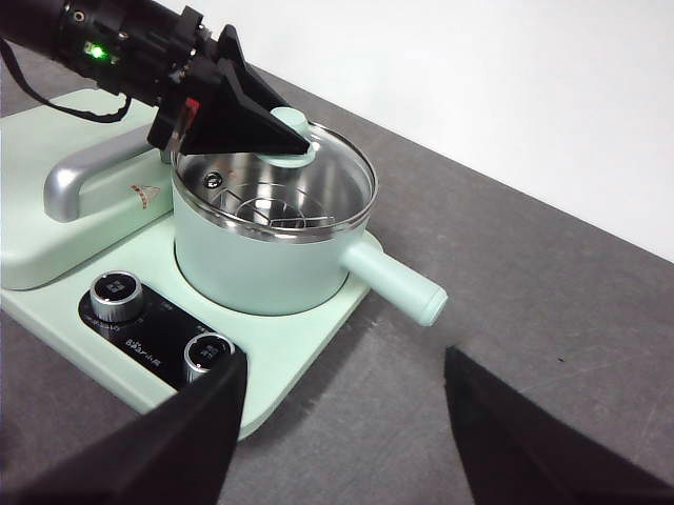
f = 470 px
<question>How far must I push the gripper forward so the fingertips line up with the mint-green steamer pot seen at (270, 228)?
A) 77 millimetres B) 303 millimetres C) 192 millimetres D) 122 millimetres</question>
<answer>C)</answer>
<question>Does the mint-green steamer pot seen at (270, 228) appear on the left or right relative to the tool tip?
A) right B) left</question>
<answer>B)</answer>
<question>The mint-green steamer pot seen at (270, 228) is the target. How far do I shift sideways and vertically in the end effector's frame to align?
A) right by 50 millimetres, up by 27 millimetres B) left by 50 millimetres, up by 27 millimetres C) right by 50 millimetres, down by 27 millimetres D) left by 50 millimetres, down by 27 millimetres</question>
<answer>D)</answer>
